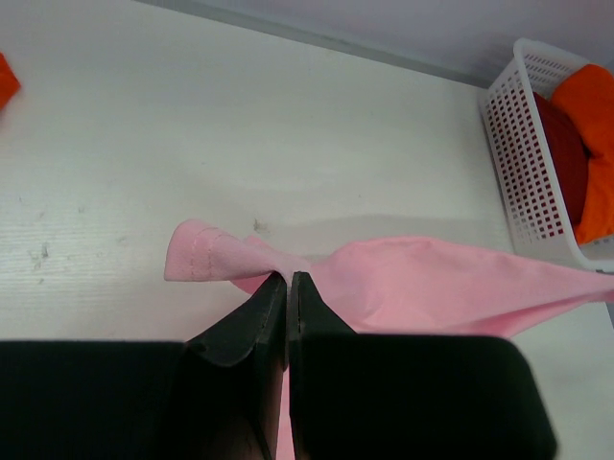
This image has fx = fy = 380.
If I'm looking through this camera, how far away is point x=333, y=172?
Point x=333, y=172 sits about 18.1 in away.
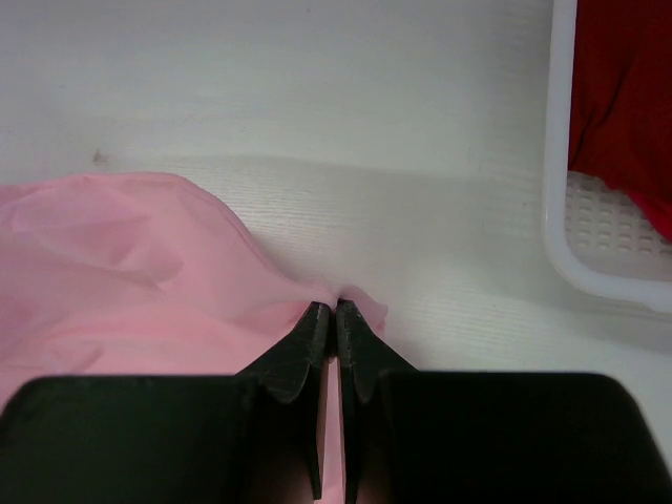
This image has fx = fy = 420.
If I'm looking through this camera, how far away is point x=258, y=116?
Point x=258, y=116 sits about 14.9 in away.
